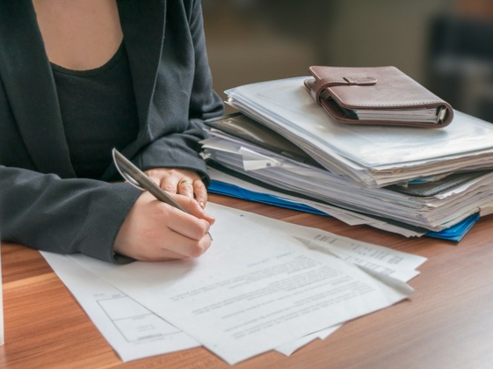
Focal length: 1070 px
- Please tell me whether the silver pen at (142, 180) or the brown leather notebook at (376, 97) is farther from the camera.
- It's the brown leather notebook.
- Which one is physically bigger: the silver pen at (142, 180), or the brown leather notebook at (376, 97)?
- Probably the brown leather notebook.
- Straight-line distance, the silver pen at (142, 180) to the brown leather notebook at (376, 97)? Round it.
- Around 33cm.
